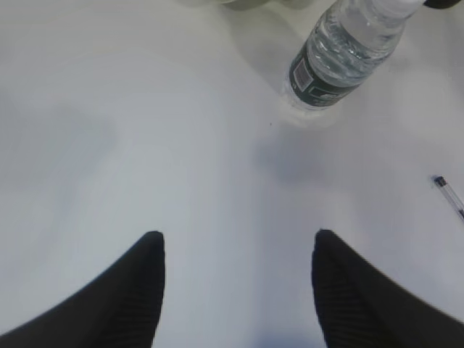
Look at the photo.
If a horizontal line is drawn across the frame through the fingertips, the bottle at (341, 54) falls above it.
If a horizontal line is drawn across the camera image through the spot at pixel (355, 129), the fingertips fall below it.
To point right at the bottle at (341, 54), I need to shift 8 centimeters right and 5 centimeters up.
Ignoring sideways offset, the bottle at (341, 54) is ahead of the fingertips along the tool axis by 17 centimeters.
